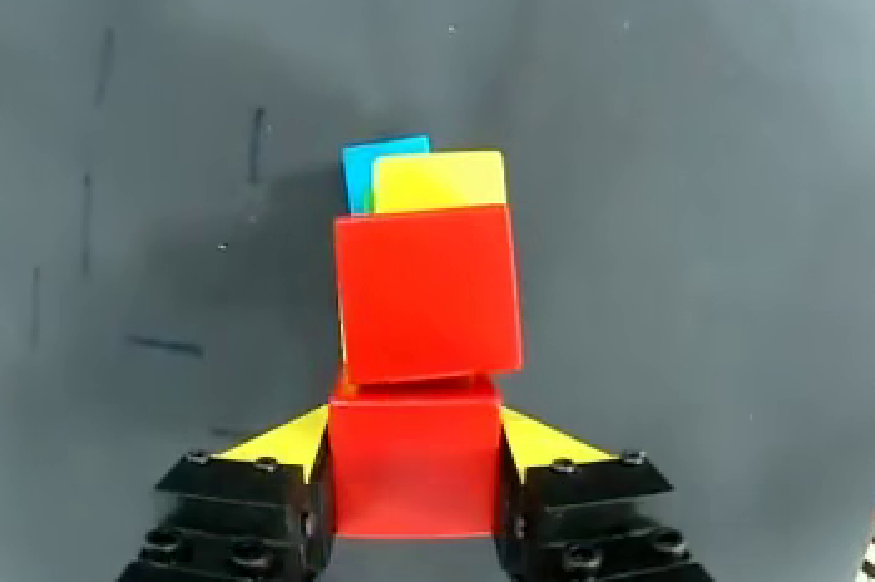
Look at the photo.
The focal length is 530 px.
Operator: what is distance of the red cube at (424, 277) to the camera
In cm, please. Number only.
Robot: 9.1
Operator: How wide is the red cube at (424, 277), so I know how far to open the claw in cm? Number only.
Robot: 3.1
